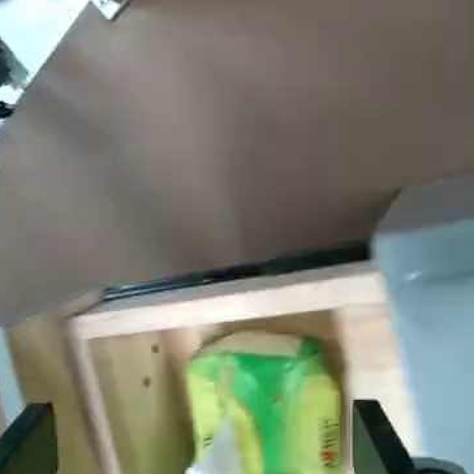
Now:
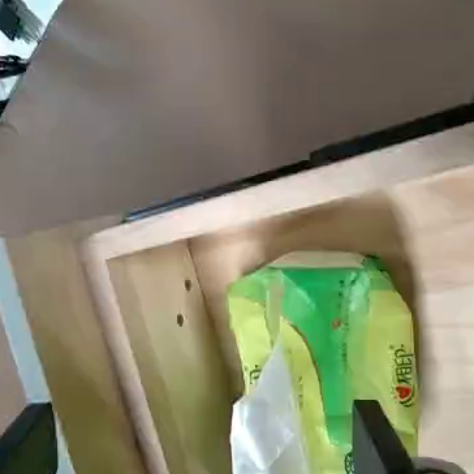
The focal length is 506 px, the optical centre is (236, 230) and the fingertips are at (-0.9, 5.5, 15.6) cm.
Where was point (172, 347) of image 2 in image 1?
[139, 409]
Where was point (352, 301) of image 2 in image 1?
[289, 383]
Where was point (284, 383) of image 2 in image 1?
[231, 449]
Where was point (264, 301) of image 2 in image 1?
[218, 380]
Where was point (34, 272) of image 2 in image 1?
[27, 353]
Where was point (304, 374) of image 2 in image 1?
[247, 441]
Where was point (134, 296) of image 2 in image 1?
[109, 366]
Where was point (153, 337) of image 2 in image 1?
[122, 403]
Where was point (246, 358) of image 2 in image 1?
[200, 427]
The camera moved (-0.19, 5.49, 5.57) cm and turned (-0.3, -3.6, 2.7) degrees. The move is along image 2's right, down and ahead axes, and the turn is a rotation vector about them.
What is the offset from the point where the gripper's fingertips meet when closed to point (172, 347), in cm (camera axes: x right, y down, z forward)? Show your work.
Match in image 1: (139, 409)
Lens distortion: small
Without the rotation = (139, 409) rotated by (0.3, 3.6, -2.7) degrees = (180, 408)
Shift in y = 408 − 347 = 61 px
Pixels from centre = 408 − 230 = 178 px
Depth = (focal length × move down − pixels from centre × move ahead) ÷ shift = (506 × 5.49 − 178 × 5.57) ÷ 61 = (2777.94 − 991.46) ÷ 61 = 1786.48 ÷ 61 = 29.3 cm
Right of the camera = (x − centre x) × depth ÷ focal length = (172 − 236) × 29.3 ÷ 506 = -3.7 cm
Down from the camera = (y − centre y) × depth ÷ focal length = (347 − 230) × 29.3 ÷ 506 = 6.8 cm
Offset = (right, down, depth) − fingertips = (-3.7, 6.8, 29.3) − (-0.9, 5.5, 15.6) = (-2.8, 1.3, 13.7) cm
Would closing now pinch that exact spot? no
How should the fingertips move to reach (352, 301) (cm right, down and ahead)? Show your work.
Match in image 1: (289, 383)
Lens distortion: small
Without the rotation = (289, 383) rotated by (0.3, 3.6, -2.7) degrees = (328, 378)
Shift in y = 378 − 301 = 77 px
Pixels from centre = 378 − 230 = 148 px
Depth = (focal length × move down − pixels from centre × move ahead) ÷ shift = (506 × 5.49 − 148 × 5.57) ÷ 77 = (2777.94 − 824.36) ÷ 77 = 1953.58 ÷ 77 = 25.4 cm
Right of the camera = (x − centre x) × depth ÷ focal length = (352 − 236) × 25.4 ÷ 506 = 5.8 cm
Down from the camera = (y − centre y) × depth ÷ focal length = (301 − 230) × 25.4 ÷ 506 = 3.6 cm
Offset = (right, down, depth) − fingertips = (5.8, 3.6, 25.4) − (-0.9, 5.5, 15.6) = (6.7, -1.9, 9.8) cm
Would closing now pinch that exact spot? no
